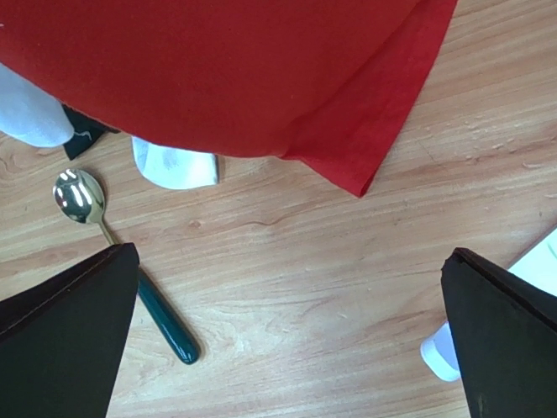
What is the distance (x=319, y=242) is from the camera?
1.249 feet

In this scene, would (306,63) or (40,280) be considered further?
(40,280)

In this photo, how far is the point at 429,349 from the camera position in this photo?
1.073 ft

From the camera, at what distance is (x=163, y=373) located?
41.3 cm

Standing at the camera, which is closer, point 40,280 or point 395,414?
point 395,414

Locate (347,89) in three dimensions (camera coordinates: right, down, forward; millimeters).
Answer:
(48, -83, 372)

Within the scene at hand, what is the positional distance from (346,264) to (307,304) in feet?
0.130

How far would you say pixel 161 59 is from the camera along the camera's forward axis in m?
0.194

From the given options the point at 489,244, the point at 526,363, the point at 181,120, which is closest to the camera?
the point at 526,363

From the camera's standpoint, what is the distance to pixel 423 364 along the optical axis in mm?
351

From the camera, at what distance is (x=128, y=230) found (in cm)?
43.3

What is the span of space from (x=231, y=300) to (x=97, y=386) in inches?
11.01

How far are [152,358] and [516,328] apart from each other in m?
0.361

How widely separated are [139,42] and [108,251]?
0.080m

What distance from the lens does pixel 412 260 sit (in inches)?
14.12

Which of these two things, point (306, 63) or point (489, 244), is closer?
point (306, 63)

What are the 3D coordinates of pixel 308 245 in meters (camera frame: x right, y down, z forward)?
(0.022, 0.025, 0.383)

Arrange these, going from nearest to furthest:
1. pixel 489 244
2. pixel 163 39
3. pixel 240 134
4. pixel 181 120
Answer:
pixel 163 39
pixel 181 120
pixel 240 134
pixel 489 244

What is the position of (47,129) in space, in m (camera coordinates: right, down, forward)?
(-0.152, -0.052, 0.358)

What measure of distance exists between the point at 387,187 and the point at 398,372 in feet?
0.399

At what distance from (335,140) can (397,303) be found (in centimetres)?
11.7

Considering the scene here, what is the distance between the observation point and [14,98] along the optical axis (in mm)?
332

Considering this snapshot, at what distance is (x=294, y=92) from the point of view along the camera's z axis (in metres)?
0.298
